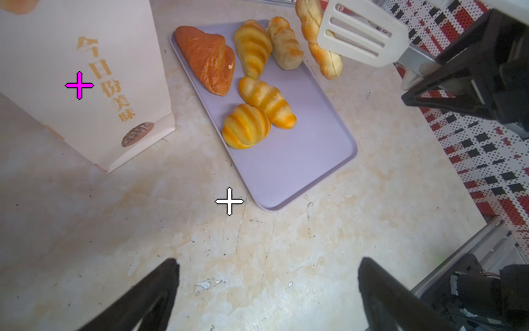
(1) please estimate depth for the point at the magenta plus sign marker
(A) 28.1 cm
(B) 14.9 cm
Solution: B
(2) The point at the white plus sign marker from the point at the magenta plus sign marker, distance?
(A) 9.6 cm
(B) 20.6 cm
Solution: B
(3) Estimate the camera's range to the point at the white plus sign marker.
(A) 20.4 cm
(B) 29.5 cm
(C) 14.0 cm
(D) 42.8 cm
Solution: B
